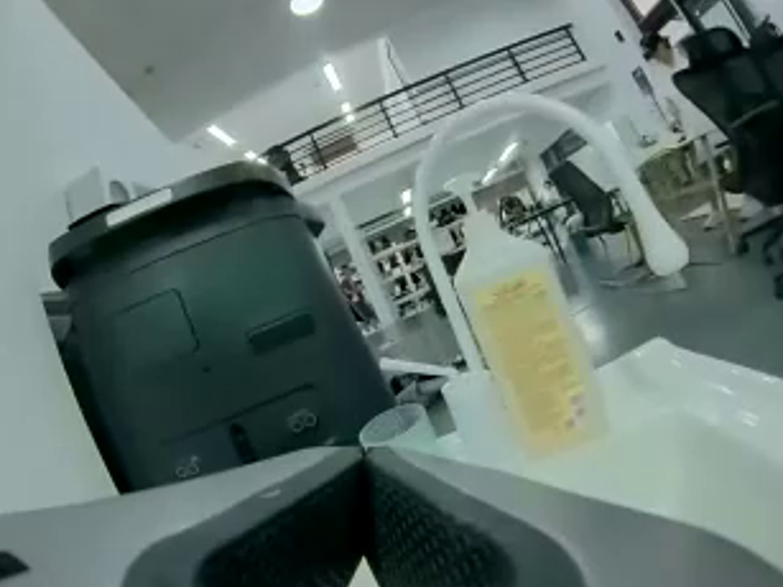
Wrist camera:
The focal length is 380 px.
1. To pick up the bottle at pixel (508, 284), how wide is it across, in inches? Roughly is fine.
The estimated width of the bottle at pixel (508, 284) is 4 inches.
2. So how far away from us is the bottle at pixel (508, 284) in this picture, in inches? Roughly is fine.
Seen from the camera, the bottle at pixel (508, 284) lies at a depth of 14 inches.
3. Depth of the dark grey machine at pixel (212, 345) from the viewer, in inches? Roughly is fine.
The dark grey machine at pixel (212, 345) sits 25 inches from the camera.
